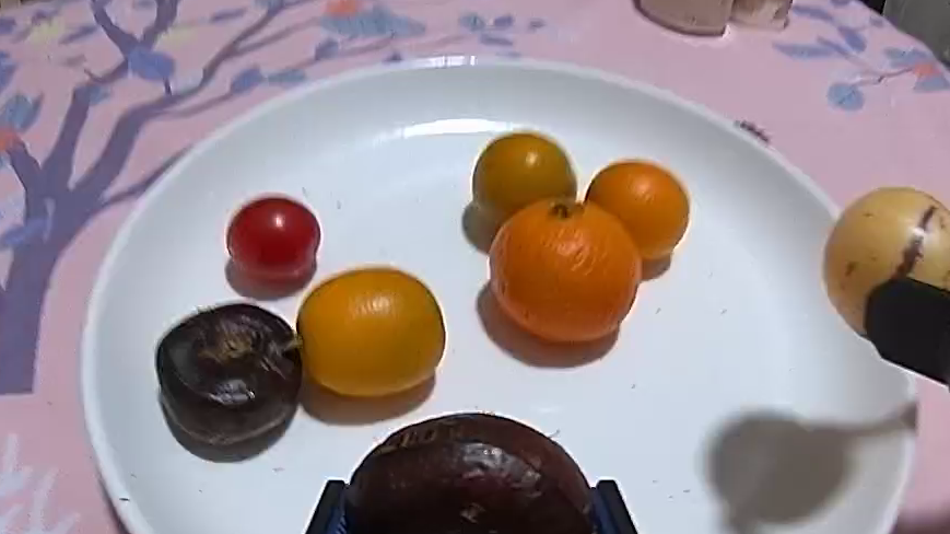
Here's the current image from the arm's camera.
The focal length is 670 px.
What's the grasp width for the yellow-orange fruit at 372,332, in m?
Approximately 0.039m.
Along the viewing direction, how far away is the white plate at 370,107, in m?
Approximately 0.266m.
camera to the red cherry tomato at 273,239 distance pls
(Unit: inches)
Approximately 8.1in.
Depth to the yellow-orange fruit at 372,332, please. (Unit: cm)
Approximately 17.4cm.
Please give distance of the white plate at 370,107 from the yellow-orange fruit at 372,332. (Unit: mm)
Approximately 131mm.
